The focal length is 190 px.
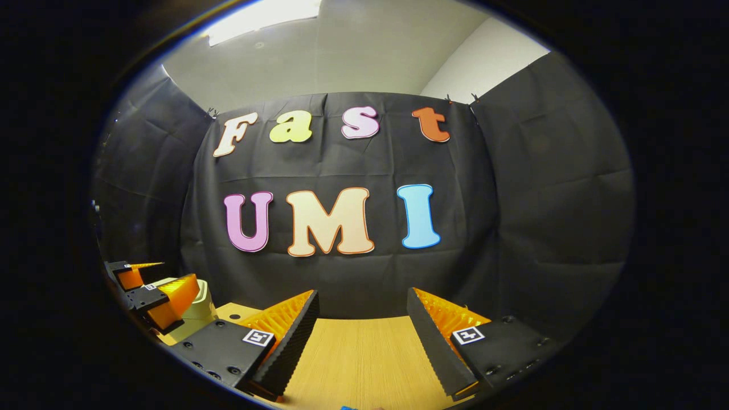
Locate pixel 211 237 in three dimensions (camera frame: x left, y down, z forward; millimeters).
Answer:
(725, 82, 695)

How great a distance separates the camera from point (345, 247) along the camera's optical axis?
2.280 ft

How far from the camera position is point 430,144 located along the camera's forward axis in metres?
0.82

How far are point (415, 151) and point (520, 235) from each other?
679mm

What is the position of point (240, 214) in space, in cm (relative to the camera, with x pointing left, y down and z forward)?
(53.8, -4.1, 71.8)

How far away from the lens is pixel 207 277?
65.6cm

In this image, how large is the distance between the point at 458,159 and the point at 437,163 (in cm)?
14.2

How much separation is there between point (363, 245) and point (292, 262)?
0.29 meters

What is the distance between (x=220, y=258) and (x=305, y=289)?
18.22 inches

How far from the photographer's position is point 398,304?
0.68 metres

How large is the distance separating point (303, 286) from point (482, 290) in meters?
0.81

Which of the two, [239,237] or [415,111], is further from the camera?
[415,111]

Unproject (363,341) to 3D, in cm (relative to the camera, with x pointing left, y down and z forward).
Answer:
(-1.2, 45.7, 51.9)

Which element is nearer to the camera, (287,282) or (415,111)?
(287,282)

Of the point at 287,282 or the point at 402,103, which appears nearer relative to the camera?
the point at 287,282

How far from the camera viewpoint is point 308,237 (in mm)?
704

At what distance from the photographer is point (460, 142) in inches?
33.04

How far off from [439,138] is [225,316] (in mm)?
1419

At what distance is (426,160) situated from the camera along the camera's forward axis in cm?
78.8

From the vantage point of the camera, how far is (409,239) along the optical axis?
2.302 feet

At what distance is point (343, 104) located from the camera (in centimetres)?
84.6
